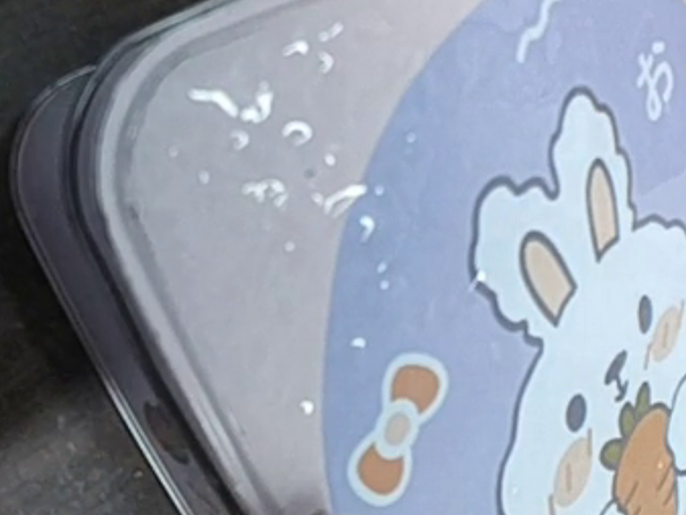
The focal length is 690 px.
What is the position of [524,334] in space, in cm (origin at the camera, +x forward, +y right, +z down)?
(12.5, 3.4, 1.5)

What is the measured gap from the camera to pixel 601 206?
13.5 cm

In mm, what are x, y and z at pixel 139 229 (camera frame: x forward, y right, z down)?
(75, -23, -3)

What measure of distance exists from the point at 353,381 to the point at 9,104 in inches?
3.16

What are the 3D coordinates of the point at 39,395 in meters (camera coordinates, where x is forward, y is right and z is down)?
(0.124, -0.059, 0.028)

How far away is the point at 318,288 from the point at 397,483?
1.50 inches

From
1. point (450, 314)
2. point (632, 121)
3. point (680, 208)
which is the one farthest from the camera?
point (680, 208)

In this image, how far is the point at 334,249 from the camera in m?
0.094

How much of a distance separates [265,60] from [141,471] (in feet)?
0.316

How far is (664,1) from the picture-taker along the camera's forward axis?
140 mm

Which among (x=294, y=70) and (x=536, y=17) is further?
(x=536, y=17)

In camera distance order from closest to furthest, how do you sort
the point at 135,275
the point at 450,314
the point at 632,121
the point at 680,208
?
the point at 135,275
the point at 450,314
the point at 632,121
the point at 680,208

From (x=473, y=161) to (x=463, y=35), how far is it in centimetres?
2.0

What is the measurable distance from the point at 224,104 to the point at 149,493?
0.317ft

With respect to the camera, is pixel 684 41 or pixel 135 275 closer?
pixel 135 275

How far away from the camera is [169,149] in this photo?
0.251 ft

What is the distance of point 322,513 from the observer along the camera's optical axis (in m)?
0.098

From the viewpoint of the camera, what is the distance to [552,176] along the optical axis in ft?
0.406

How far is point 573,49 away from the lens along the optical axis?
12.2 cm

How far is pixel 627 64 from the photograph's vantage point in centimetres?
13.5

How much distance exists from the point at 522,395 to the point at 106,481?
8.6cm

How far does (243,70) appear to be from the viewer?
0.266ft

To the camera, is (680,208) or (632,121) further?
(680,208)
